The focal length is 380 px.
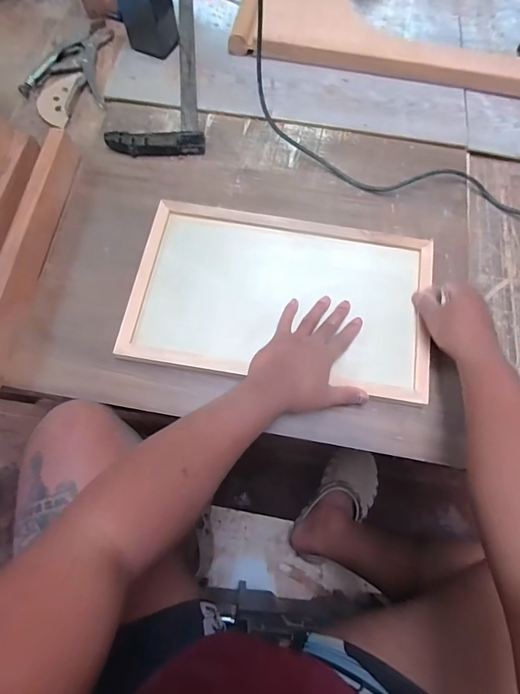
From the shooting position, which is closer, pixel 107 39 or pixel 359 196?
pixel 359 196

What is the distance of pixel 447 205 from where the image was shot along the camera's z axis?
589mm

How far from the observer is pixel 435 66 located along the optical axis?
26.14 inches

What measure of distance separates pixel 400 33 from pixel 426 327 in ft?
2.013

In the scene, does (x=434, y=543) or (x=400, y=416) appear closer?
(x=400, y=416)

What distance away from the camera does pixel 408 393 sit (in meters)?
0.476

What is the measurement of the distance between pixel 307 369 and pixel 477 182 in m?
0.457

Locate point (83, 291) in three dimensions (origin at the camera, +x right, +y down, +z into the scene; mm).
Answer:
(-251, -79, 537)

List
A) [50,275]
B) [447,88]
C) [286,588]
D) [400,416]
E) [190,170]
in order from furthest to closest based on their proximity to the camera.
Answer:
[286,588], [447,88], [190,170], [50,275], [400,416]

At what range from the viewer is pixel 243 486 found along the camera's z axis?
4.152ft

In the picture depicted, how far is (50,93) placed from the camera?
63.9 cm

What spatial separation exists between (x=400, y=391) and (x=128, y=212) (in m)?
0.467

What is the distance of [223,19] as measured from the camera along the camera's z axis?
28.05 inches

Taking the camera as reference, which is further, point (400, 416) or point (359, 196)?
point (359, 196)

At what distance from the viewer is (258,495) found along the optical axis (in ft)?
4.097

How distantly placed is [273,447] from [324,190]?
88.7 centimetres

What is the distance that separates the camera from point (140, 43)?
25.93 inches

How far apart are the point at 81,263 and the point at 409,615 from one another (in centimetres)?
65.5

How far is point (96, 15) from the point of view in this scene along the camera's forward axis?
2.352 feet

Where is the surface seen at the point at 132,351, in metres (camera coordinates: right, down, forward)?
(-0.163, 0.006, 0.486)

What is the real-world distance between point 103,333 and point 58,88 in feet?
1.502

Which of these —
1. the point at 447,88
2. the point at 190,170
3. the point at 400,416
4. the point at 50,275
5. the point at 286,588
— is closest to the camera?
the point at 400,416

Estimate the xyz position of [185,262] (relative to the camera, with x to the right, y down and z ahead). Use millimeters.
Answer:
(-108, -122, 550)
